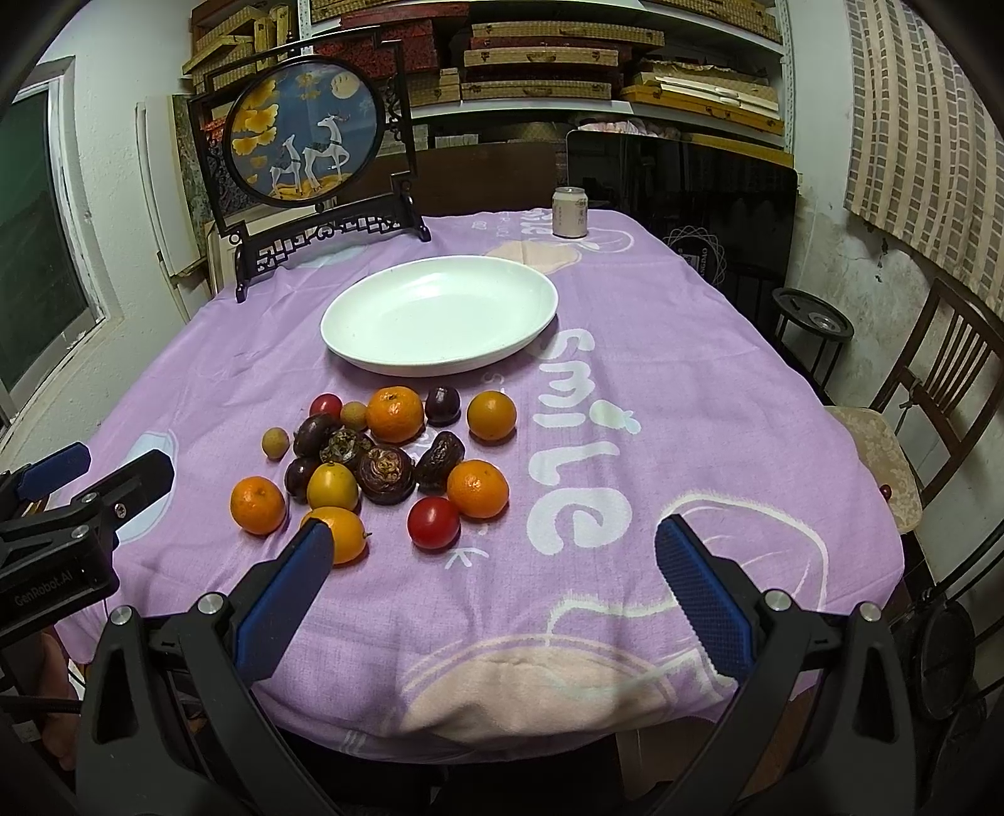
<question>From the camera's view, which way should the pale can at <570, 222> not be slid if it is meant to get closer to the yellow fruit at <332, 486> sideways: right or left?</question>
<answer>Right</answer>
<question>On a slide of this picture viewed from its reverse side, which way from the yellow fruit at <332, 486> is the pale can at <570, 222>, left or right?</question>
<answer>Left</answer>
